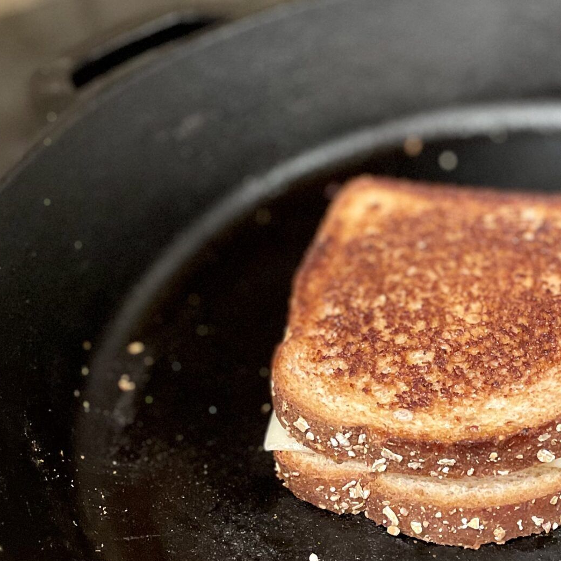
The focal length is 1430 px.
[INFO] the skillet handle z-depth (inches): 23
